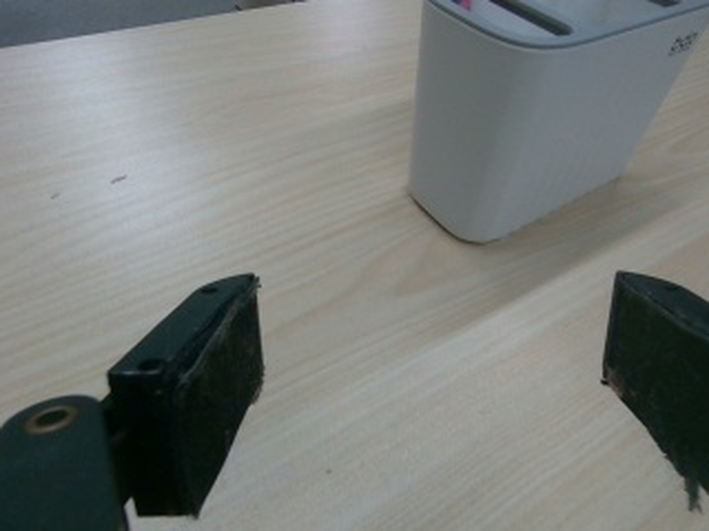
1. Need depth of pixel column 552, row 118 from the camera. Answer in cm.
20.2 centimeters
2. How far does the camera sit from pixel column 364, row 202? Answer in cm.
28.0 centimeters
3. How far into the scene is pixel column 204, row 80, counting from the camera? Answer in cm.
36.7 centimeters
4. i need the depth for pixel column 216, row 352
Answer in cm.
7.8 centimeters
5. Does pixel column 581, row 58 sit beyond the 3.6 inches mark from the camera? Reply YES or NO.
YES
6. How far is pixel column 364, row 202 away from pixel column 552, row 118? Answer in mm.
115 millimeters
